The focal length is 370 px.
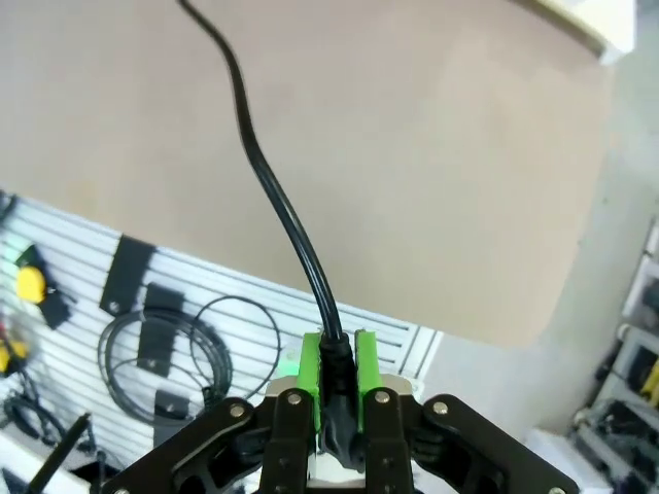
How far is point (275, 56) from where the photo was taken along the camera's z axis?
34.9cm

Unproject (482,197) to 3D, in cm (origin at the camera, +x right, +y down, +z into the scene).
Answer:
(16.7, -6.4, 38.6)

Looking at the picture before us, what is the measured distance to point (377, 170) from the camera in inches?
14.83

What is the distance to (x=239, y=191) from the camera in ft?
1.230

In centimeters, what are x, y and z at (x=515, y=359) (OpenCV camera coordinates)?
(80.1, 45.4, 144.1)

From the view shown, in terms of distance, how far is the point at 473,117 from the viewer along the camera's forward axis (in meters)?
0.369

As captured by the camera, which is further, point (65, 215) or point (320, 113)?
point (65, 215)

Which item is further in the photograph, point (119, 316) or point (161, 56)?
point (119, 316)

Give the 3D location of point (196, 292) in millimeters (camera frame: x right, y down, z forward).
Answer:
(-204, 57, 540)

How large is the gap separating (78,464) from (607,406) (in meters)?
2.029

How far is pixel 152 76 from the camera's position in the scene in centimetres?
34.6

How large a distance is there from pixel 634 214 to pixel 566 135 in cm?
151.2

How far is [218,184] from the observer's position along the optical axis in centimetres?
37.2

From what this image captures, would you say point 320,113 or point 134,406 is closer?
point 320,113

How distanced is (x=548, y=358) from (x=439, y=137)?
150.6cm

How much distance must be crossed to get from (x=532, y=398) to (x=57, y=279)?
71.88 inches

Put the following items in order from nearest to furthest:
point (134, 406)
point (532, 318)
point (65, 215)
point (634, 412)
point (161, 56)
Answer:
point (161, 56), point (532, 318), point (65, 215), point (134, 406), point (634, 412)

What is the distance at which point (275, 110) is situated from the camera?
1.184 ft

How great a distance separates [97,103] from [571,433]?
2225 millimetres

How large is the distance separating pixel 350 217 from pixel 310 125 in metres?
0.104

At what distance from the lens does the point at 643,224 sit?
4.456 ft

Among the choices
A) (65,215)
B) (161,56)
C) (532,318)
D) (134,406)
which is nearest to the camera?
(161,56)

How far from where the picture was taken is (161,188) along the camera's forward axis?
370 mm
